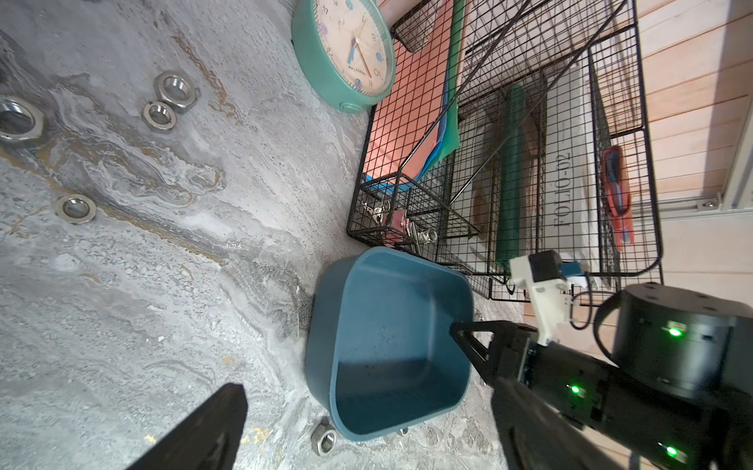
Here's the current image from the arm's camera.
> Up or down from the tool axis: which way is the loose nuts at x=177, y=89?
Up.
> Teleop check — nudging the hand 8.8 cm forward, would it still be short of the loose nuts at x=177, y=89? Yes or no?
Yes.
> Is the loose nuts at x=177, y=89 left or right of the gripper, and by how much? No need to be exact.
Left 14 cm.
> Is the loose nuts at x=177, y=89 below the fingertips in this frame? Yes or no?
No.
